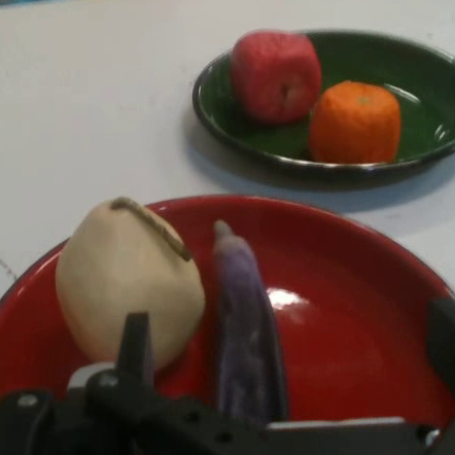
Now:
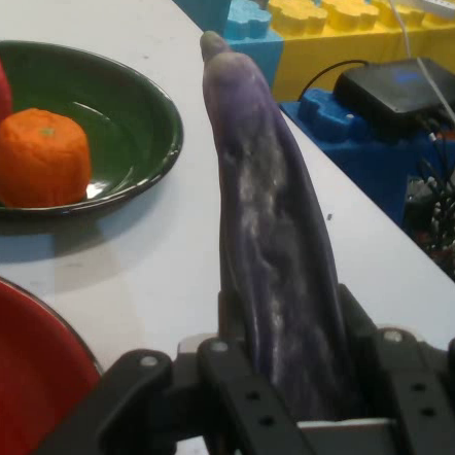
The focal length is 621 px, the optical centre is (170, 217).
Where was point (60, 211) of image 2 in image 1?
[379, 167]
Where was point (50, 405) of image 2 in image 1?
[398, 320]
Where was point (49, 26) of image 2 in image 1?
[334, 19]
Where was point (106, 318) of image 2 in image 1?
[431, 261]
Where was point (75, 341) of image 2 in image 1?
[420, 266]
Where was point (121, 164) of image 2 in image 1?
[426, 133]
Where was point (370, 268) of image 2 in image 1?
out of view
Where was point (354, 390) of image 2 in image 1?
out of view
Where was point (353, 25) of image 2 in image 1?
out of view
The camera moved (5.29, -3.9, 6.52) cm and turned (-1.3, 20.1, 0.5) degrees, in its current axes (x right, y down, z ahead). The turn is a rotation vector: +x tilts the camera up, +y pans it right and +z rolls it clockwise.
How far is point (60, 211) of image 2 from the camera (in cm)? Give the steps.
In image 1: (379, 167)
Lens distortion: small
Without the rotation = (379, 167) rotated by (1.3, -20.1, -0.5) degrees = (153, 155)
Parallax in x = 153 - 60 = 93 px
Pixels from centre = 153 - 170 = -17 px
Depth = (focal length * move right - pixels from centre * move ahead) / parallax = (621 * 5.29 - (-17) * 6.52) / 93 = (3285.09 - (-110.84)) / 93 = 3395.93 / 93 = 36.5 cm
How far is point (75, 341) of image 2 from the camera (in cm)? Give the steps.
In image 1: (420, 266)
Lens distortion: small
Without the rotation = (420, 266) rotated by (1.3, -20.1, -0.5) degrees = (190, 248)
Parallax in x = 190 - 75 = 115 px
Pixels from centre = 190 - 170 = 20 px
Depth = (focal length * move right - pixels from centre * move ahead) / parallax = (621 * 5.29 - 20 * 6.52) / 115 = (3285.09 - 130.4) / 115 = 3154.69 / 115 = 27.4 cm
